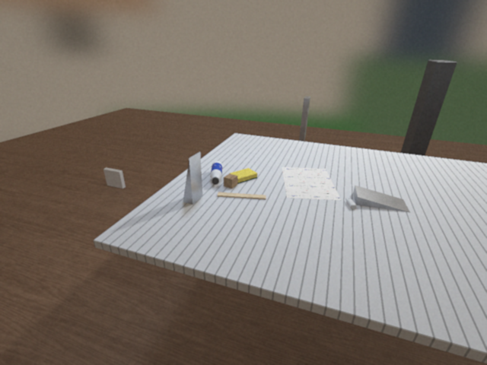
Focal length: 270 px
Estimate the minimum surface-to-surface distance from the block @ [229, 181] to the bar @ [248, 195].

4.4 centimetres

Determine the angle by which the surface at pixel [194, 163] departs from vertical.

0°

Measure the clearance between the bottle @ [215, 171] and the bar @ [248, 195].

5.7 centimetres

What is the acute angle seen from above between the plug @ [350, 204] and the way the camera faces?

3°

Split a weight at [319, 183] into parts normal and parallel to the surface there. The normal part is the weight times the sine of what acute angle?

90°

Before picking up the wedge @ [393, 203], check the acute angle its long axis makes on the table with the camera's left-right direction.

14°

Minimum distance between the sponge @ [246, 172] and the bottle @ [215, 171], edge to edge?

3.2 centimetres

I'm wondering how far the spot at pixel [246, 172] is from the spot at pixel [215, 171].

14.1 centimetres

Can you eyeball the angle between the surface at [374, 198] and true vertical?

80°

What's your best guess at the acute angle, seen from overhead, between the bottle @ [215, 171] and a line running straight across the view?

88°

